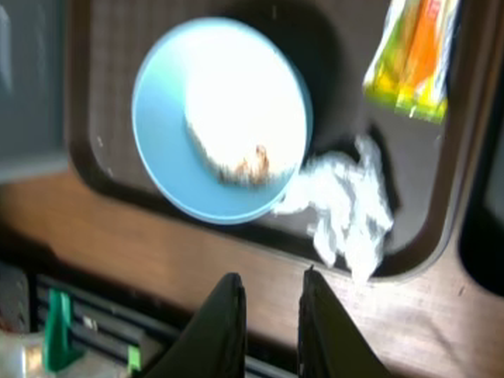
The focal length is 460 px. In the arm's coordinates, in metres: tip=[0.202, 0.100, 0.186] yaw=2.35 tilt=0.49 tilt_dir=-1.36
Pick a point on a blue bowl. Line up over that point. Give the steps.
Blue bowl: at (221, 203)
Where the gripper would land: (401, 152)
Gap right in the picture ~ -0.105 m
Gap up in the picture ~ -0.037 m
Picture right, in the arm's axes = (cos(yaw), sin(yaw)) = (cos(2.35), sin(2.35)) = (-0.703, 0.711)
Picture up, in the arm's axes = (-sin(yaw), cos(yaw)) = (-0.711, -0.703)
Move = gap right * picture right + gap up * picture up = -0.105 * (-0.703, 0.711) + (-0.037) * (-0.711, -0.703) = (0.100, -0.049) m
Target = tip + move = (0.202, 0.100) + (0.100, -0.049) = (0.302, 0.051) m
Distance to move = sqrt(0.100**2 + (-0.049)**2) = 0.111 m
Lined up to begin with (within 0.02 m)? 0.111 >= 0.02, so no
